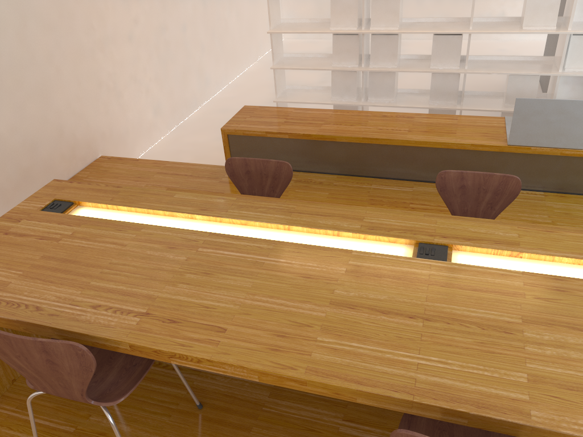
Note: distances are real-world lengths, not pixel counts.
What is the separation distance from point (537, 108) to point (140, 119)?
3633 mm

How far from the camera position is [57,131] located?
4055 millimetres

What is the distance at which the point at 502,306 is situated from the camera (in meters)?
1.34

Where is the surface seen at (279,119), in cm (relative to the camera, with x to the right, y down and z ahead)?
(-10, -81, 412)

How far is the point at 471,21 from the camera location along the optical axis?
416 centimetres

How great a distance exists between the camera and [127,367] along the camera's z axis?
61.2 inches

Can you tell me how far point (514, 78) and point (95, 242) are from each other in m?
3.90

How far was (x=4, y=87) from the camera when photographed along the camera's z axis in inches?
139

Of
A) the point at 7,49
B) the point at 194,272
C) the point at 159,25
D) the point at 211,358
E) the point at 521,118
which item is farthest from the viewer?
the point at 159,25

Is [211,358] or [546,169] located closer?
[211,358]

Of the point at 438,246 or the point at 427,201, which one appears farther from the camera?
the point at 427,201

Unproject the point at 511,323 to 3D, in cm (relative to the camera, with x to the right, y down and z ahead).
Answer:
(56, 27, 129)

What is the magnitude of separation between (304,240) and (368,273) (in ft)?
0.93

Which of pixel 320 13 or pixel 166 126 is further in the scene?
pixel 320 13

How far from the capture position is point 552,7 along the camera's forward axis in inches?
156

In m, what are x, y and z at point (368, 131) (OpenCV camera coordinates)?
(0.58, -0.66, 3.80)

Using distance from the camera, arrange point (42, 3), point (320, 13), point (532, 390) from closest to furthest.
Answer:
point (532, 390)
point (42, 3)
point (320, 13)

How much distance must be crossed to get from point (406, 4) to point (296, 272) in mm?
7642

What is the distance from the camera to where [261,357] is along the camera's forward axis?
4.11ft

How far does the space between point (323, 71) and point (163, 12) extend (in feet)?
8.49

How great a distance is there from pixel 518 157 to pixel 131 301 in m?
2.92

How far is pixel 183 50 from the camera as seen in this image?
5756 millimetres

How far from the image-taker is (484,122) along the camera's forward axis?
3.78 metres
